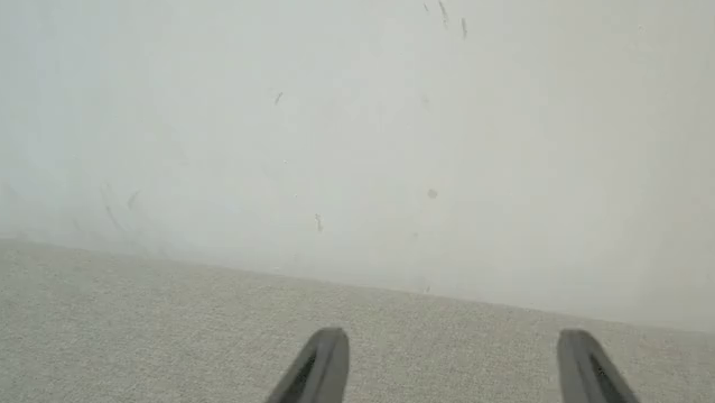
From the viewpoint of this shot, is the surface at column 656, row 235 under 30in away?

Yep

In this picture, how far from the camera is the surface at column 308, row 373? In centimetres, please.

9.8cm

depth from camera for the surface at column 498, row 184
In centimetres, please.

51.2cm

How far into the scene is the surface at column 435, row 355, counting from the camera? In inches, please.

14.1in

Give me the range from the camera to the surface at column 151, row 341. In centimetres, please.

38.5cm

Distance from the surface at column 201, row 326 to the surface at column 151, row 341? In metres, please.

0.032m

